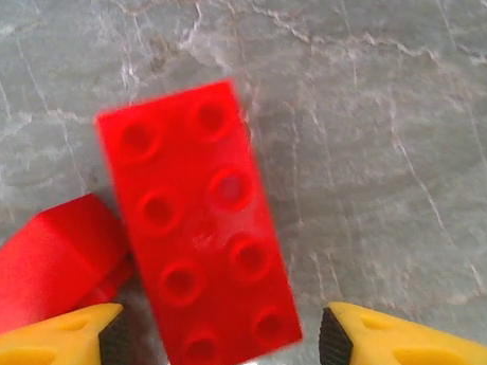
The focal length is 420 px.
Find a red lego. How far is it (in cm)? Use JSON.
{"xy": [191, 196], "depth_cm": 7.8}
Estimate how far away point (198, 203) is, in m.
0.078
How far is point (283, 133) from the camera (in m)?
0.111
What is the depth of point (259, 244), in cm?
8.4
